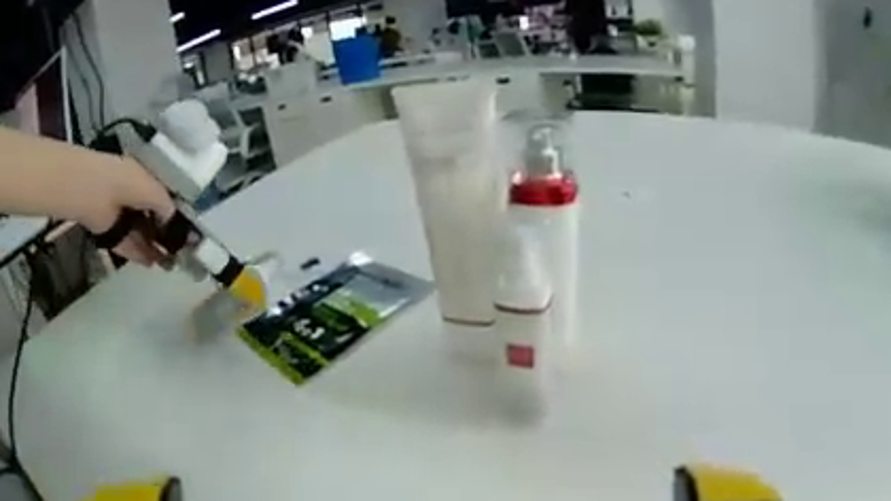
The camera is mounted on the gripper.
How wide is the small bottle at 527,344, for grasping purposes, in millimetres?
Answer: Looks like 28 millimetres.
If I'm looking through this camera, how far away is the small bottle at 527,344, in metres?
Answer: Its depth is about 0.224 metres.
